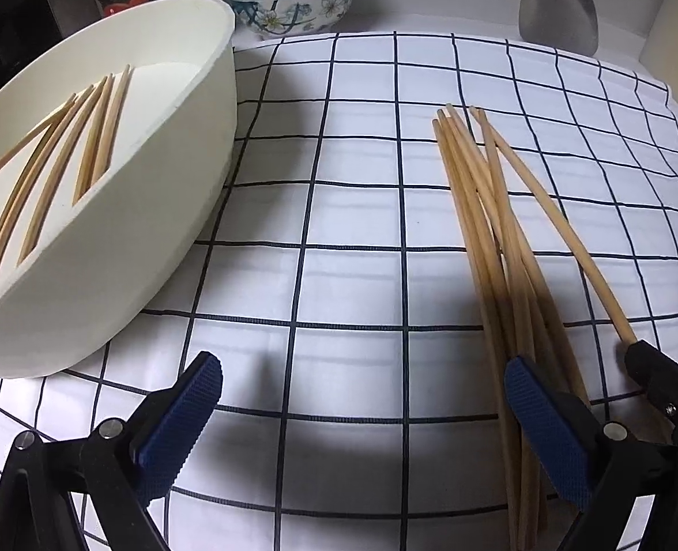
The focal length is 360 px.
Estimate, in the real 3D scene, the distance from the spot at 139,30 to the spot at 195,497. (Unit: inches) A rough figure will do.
The vector from the spot at 139,30 to the spot at 195,497 has a length of 13 inches.
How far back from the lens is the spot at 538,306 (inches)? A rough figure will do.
The scene depth at the spot at 538,306 is 6 inches.
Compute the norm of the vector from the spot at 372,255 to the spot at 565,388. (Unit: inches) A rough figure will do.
In the real scene, the spot at 372,255 and the spot at 565,388 are separated by 4 inches, point to point.
